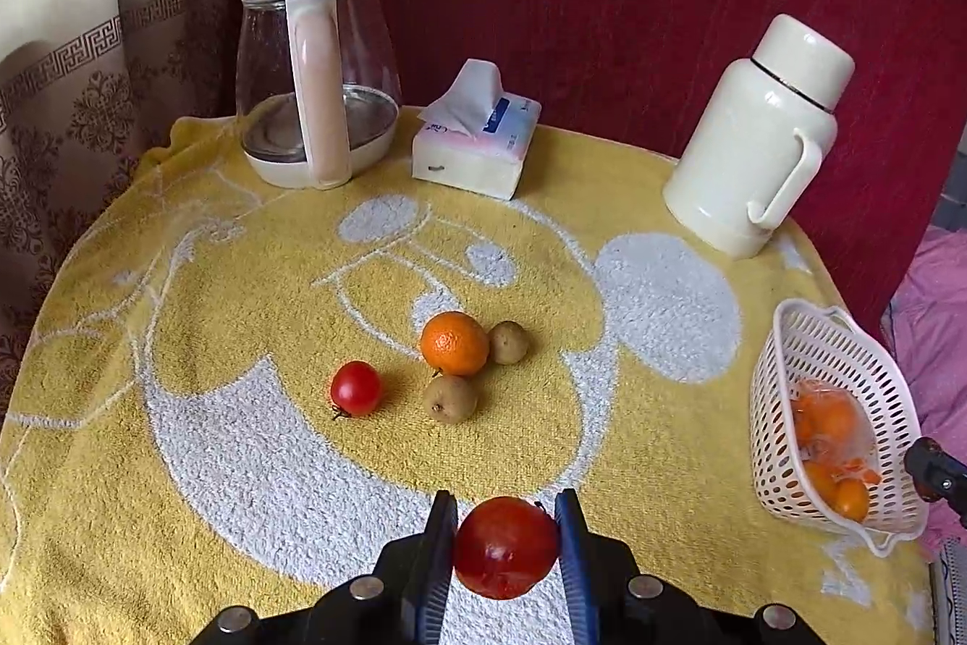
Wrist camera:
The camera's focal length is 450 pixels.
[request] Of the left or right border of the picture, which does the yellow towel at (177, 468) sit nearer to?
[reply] left
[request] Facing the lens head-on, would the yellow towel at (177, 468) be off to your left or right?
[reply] right
